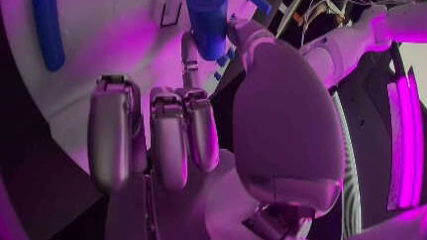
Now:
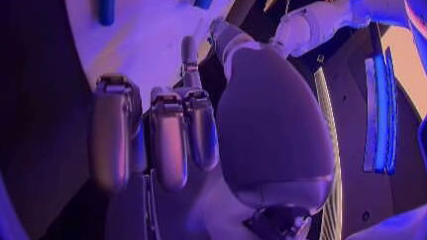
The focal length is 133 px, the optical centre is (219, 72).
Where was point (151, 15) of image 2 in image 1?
[129, 49]
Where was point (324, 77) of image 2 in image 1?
[340, 102]
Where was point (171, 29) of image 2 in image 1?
[164, 65]
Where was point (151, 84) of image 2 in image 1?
hidden
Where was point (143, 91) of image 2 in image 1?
hidden
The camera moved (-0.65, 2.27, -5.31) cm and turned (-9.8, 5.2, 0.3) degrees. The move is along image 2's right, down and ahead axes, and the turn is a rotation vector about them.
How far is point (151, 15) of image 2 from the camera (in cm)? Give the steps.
Same point in image 1: (129, 49)
Lens distortion: too large to triangulate
Depth by eye ≈ 14.3 cm
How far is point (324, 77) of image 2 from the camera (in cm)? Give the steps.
Same point in image 1: (340, 102)
Lens distortion: too large to triangulate
Depth by eye ≈ 216.4 cm
